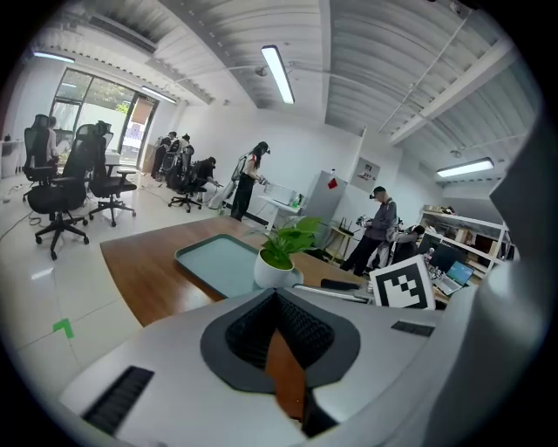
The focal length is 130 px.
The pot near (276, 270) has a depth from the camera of 1 ft.
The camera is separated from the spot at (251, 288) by 1 ft.
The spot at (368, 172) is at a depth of 8 ft.
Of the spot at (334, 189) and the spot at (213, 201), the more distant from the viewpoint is the spot at (213, 201).
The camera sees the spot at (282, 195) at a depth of 7 ft.
